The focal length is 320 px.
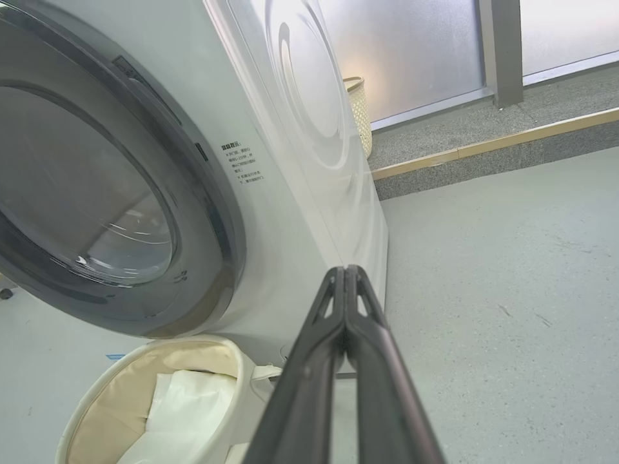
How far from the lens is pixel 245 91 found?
1.044 feet

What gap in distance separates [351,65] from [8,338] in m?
1.742

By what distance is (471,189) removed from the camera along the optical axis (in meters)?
0.969

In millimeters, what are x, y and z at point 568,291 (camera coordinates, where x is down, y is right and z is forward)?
(121, 520, 578)

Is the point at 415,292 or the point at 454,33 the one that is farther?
the point at 454,33

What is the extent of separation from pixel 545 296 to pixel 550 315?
0.048 m

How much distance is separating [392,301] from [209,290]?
17.69 inches

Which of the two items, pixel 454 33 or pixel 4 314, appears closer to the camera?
pixel 454 33

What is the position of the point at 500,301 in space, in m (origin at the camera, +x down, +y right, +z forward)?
(0.147, 0.399, 0.625)

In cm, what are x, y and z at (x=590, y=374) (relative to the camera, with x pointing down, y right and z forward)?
(23.1, 44.8, 45.0)

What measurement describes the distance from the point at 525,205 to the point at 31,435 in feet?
4.663

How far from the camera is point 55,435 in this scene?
796mm

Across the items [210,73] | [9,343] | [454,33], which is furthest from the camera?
[9,343]

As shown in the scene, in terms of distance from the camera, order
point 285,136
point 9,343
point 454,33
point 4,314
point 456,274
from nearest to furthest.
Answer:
point 285,136 < point 456,274 < point 454,33 < point 9,343 < point 4,314

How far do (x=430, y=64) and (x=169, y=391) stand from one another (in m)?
1.265

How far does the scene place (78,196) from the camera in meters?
0.540

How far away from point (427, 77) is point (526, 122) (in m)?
0.406

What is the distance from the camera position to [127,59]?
316mm

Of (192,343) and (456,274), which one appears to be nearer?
(192,343)

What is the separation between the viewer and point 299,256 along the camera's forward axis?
0.430m

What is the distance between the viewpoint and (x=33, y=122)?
17.73 inches

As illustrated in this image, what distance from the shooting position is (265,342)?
573mm

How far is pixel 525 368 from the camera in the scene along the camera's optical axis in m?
0.500
